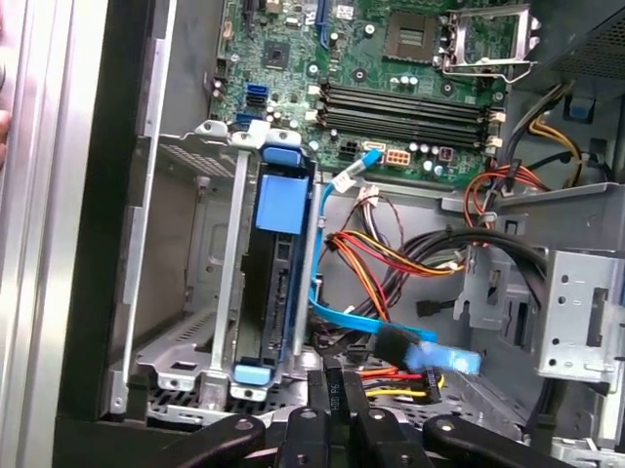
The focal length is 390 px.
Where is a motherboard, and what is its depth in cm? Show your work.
Position in the image: (342, 72)
Edges: (211, 93), (504, 93)
Apparent span = 504 - 211 = 293 px
Real span: about 24.5 cm
Distance from the camera = focal length * real span / apparent span = 390 * 24.5 / 293 = 32.6 cm
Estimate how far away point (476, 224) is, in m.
0.328
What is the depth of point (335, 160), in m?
0.325
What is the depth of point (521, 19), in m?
0.304
